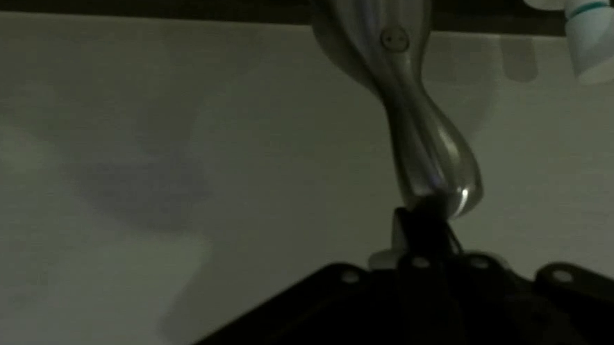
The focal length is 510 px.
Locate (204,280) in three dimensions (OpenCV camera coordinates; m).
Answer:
(-0.055, 0.059, 0.277)

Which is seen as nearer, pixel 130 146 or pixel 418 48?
pixel 418 48

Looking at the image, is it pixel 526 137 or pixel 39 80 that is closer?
pixel 39 80

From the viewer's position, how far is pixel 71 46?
11.54 inches

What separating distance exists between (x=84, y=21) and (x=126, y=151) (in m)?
0.08

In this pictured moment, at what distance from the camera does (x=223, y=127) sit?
297 mm

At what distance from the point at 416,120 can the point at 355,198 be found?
0.14m

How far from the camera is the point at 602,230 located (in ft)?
1.05

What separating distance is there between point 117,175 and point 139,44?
7.7cm

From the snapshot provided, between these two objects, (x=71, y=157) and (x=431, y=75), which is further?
(x=431, y=75)

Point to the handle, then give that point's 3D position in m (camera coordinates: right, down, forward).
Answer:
[418,128], at (0.036, -0.014, 0.165)

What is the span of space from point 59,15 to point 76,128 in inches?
2.55

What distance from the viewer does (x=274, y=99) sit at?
304mm

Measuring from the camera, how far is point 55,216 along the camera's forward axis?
27.4cm

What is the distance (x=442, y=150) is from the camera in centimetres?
15.9

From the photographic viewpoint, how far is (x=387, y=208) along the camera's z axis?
30.1 cm

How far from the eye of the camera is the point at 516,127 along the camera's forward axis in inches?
12.82

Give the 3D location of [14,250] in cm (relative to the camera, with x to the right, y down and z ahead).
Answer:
(-15.0, 4.0, 26.8)
